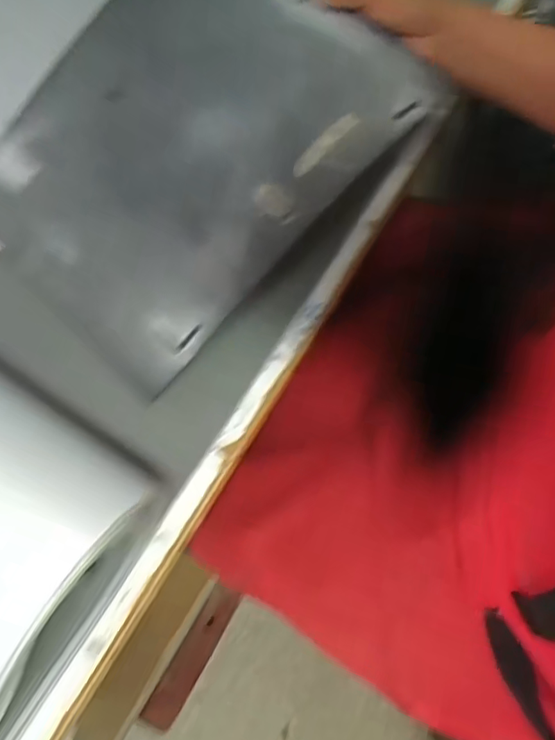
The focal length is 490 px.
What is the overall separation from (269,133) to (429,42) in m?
0.15

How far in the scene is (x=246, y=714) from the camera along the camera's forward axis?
104.7cm

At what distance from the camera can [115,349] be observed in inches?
15.11

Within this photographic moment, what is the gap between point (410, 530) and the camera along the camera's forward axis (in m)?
0.39

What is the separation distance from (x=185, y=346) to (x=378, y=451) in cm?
19.7

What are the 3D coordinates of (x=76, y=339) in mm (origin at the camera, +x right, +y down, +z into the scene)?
(-153, -25, 390)

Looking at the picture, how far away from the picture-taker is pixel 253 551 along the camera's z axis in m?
0.44

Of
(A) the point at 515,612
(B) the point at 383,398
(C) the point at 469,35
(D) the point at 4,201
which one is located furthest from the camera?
(B) the point at 383,398

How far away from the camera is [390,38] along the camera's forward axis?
35.4 cm

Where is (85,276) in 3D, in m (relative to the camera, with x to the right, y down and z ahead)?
(-0.144, -0.072, 0.379)

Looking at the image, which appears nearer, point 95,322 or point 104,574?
point 104,574

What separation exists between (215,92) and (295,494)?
1.096 ft

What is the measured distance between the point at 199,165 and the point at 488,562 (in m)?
0.34

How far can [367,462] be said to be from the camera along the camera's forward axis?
44.0cm

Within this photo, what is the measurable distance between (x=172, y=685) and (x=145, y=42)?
1.11 m

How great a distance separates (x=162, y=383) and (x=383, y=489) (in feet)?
0.66

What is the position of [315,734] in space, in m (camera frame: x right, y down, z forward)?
(0.082, 0.722, 1.040)

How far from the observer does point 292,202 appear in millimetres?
334

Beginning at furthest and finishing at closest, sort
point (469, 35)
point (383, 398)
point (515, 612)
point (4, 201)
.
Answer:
1. point (383, 398)
2. point (4, 201)
3. point (469, 35)
4. point (515, 612)

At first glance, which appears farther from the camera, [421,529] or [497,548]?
[421,529]

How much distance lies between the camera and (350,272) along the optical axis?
15.83 inches

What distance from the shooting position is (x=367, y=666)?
0.41m
